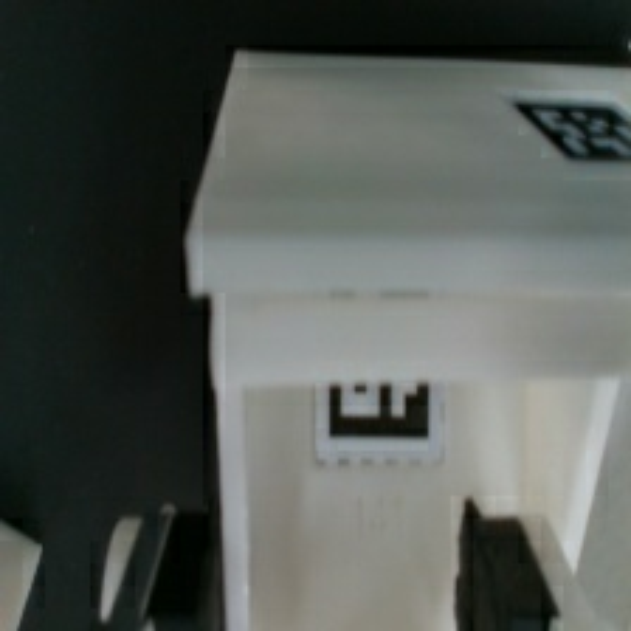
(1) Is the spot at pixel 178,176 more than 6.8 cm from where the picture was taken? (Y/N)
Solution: Y
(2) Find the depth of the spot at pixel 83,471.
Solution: 11.9 cm
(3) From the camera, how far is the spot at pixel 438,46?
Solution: 10.0 cm
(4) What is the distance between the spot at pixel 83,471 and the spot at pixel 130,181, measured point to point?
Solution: 4.9 cm
